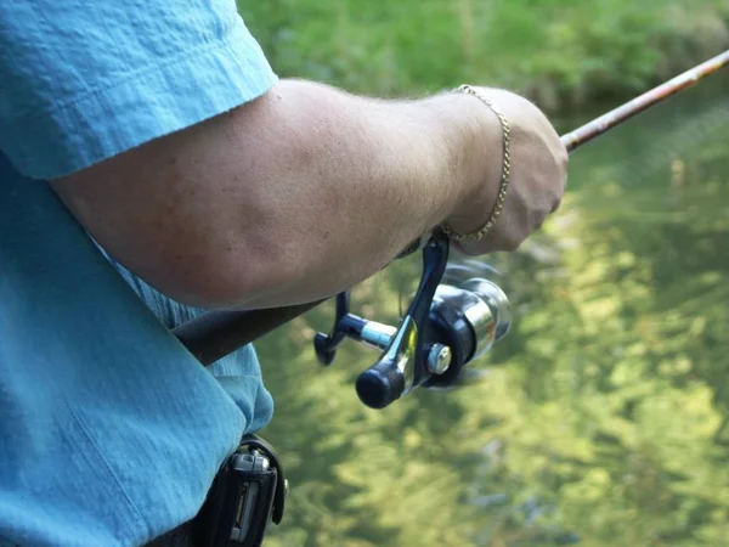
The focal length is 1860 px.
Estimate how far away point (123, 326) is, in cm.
80.4
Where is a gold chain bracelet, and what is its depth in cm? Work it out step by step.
Pixel: (504, 173)
Edge pixels: (479, 240), (492, 101)
Apparent size = sqrt((492 - 479)**2 + (240 - 101)**2) = 140 px
True size ~ 7.5 cm
Depth = focal length * true size / apparent size = 1860 * 7.5 / 140 = 99.6 cm
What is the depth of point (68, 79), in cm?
73.5
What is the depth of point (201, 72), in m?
0.759
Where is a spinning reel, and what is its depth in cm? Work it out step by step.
Pixel: (425, 331)
Edge pixels: (323, 362), (498, 287)
Apparent size = sqrt((498 - 323)**2 + (362 - 287)**2) = 190 px
True size ~ 11.1 cm
Depth = focal length * true size / apparent size = 1860 * 11.1 / 190 = 108.7 cm
